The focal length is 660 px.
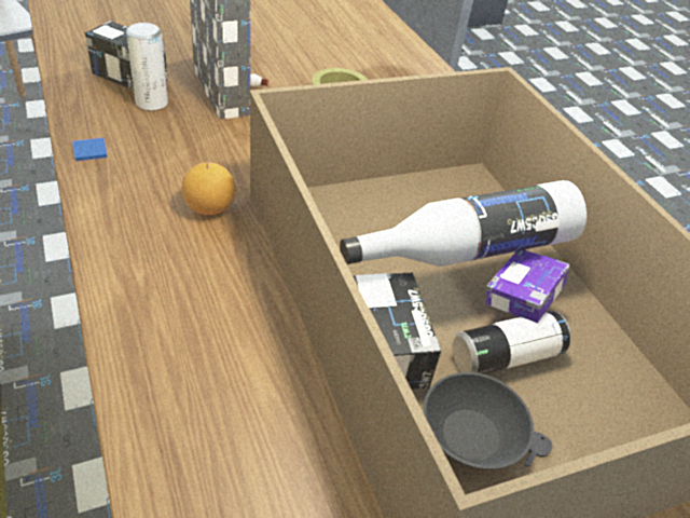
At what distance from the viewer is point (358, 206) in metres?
0.979

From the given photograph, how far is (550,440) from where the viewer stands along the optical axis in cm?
71.0

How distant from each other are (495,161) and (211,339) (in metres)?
0.549

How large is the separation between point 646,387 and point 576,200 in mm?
237

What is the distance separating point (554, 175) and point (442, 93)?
20.1 cm

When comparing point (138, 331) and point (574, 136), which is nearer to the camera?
point (138, 331)

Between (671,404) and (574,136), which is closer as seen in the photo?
(671,404)

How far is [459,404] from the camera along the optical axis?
2.390ft

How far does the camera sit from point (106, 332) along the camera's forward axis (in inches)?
30.13

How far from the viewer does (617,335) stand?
840 millimetres

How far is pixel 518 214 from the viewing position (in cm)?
77.2

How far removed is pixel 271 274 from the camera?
86.2cm

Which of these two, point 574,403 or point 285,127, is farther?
point 285,127

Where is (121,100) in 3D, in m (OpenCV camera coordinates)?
(-0.384, -0.271, 1.132)

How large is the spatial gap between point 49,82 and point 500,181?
79.4 centimetres

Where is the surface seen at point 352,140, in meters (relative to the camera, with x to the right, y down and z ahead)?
(0.010, -0.174, 0.970)

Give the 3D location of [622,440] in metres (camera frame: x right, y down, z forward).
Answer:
(0.305, 0.199, 0.724)

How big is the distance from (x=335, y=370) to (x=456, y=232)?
0.676ft

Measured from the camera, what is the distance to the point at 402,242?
2.458 ft

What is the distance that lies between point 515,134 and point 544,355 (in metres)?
0.375

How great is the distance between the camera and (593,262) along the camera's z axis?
34.57 inches
